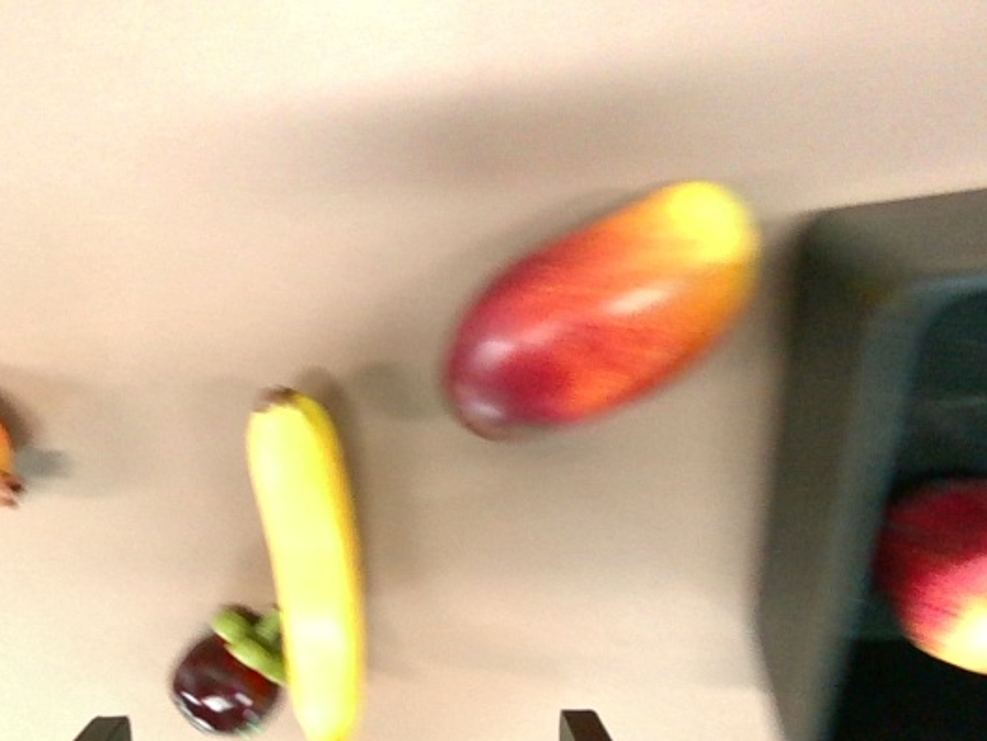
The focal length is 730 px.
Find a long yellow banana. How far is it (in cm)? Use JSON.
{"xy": [306, 570], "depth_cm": 33.7}
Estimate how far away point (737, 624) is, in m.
0.38
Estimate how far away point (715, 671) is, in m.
0.39
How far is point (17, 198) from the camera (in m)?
0.29
